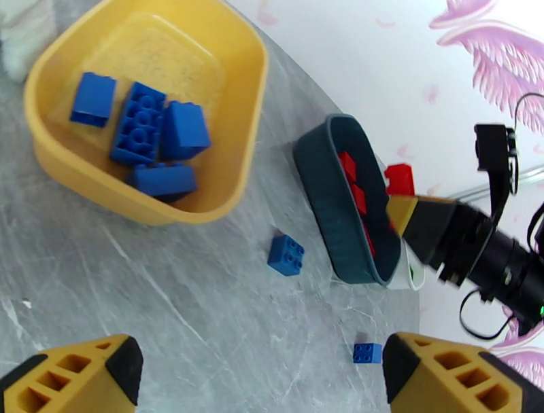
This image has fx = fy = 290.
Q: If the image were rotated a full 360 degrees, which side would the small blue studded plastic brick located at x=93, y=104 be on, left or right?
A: Left
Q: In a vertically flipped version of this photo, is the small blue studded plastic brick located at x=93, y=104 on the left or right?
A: Left
